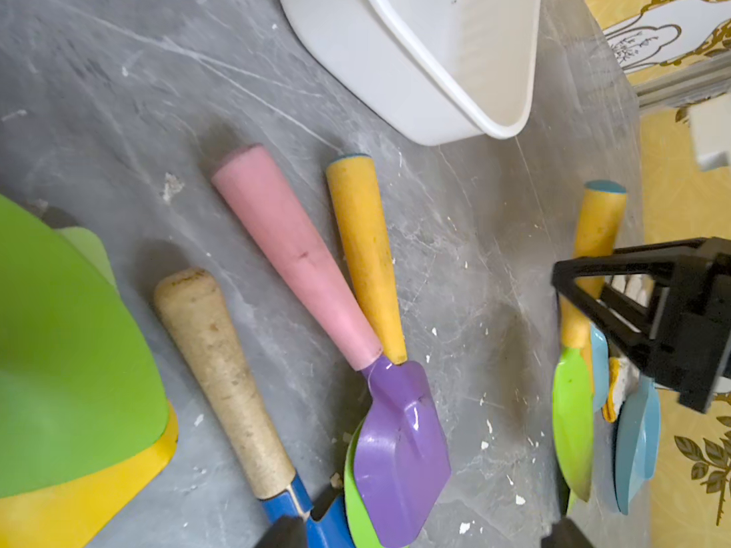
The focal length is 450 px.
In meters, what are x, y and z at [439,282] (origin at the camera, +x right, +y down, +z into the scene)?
(0.052, 0.005, 0.300)

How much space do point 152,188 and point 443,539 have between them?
25.0 centimetres

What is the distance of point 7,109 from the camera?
0.511 feet

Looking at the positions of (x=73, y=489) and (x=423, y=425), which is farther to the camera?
(x=423, y=425)

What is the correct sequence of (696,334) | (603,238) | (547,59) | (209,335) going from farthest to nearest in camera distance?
(547,59) → (603,238) → (696,334) → (209,335)

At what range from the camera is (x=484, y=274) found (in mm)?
340

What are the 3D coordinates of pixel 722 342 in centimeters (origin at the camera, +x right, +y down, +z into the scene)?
(16.7, 3.0, 19.0)

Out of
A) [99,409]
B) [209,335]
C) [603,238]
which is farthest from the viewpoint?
[603,238]

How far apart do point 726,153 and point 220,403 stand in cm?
24.4

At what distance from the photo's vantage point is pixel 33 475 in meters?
0.132

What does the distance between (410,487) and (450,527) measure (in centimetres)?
8.3

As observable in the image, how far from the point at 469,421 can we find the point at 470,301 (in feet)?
0.263

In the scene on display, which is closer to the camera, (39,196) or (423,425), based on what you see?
(39,196)

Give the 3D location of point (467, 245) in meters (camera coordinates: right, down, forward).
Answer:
(0.078, -0.020, 0.328)

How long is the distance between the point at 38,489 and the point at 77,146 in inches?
4.07

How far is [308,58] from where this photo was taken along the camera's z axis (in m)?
0.244

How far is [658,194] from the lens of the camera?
729 millimetres

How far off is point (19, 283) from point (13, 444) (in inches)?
1.55

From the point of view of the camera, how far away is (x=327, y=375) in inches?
9.05

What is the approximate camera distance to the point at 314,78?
24.5 cm

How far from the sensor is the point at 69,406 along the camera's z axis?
0.135 metres

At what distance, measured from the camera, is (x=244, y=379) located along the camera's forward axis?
0.177 meters

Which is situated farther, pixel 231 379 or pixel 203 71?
pixel 203 71
